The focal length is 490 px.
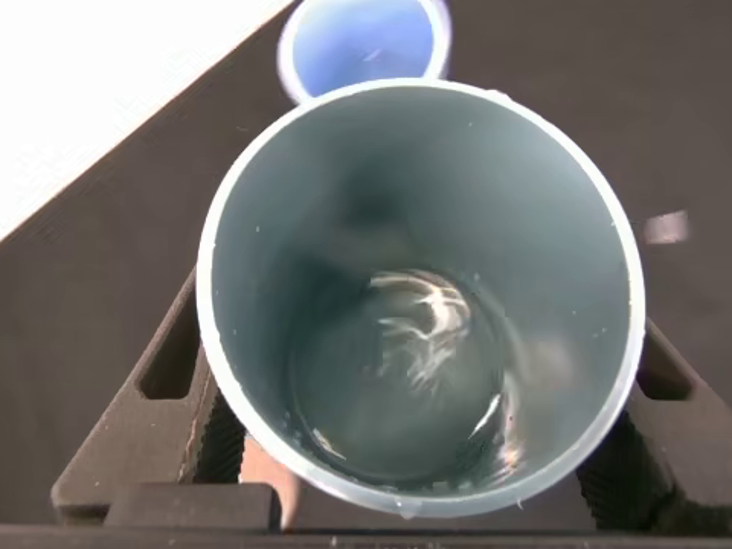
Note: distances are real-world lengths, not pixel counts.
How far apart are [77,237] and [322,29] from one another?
0.246 meters

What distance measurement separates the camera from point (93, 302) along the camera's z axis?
1.150 feet

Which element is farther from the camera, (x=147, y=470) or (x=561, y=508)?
(x=561, y=508)

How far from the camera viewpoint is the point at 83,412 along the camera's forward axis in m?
0.337

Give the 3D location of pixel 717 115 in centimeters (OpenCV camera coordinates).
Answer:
(20.4, -9.3, 29.0)

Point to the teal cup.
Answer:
(420,298)

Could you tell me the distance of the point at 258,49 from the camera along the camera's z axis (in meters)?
0.354

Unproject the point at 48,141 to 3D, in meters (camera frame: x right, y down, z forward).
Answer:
(-0.230, -0.096, 0.345)

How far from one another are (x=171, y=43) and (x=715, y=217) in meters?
0.368

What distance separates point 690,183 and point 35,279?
44.7cm

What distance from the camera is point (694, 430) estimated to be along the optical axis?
0.076 metres

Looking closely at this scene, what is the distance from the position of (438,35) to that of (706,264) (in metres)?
0.194

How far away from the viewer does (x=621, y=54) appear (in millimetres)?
306

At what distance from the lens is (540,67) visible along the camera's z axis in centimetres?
31.4

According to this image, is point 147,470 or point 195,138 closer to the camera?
point 147,470

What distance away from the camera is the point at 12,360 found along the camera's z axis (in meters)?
0.356

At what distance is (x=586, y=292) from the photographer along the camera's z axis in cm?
8.8
